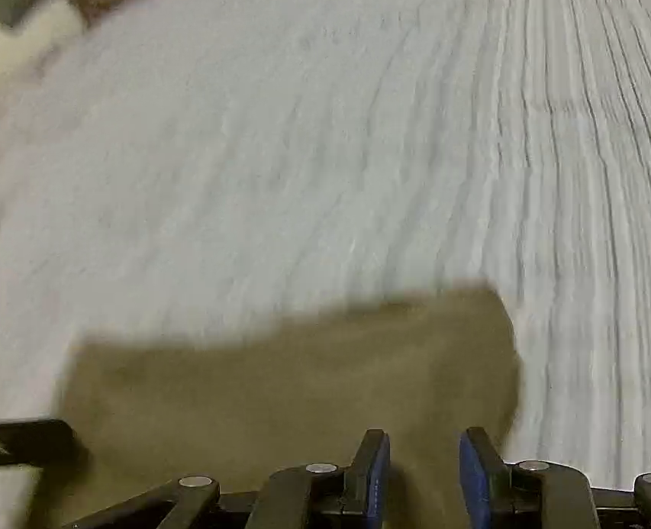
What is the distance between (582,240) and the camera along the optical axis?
267 mm

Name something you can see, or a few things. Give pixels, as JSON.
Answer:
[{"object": "bedcover", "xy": [645, 120]}]

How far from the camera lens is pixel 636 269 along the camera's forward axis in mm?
240

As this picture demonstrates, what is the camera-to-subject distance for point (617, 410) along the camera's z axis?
0.640 feet

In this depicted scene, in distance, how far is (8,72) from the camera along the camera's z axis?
1.212 m

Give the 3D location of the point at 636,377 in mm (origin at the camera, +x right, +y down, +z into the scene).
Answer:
(124, 45, 202)

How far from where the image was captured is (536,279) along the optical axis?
0.261 metres

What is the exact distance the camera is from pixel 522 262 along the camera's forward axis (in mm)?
271

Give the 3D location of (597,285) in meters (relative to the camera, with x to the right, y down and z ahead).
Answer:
(0.125, 0.009, 0.244)

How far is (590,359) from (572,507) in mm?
157

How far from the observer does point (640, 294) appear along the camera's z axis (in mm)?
230

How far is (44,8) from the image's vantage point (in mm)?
1300

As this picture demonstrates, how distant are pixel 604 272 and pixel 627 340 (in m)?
0.043
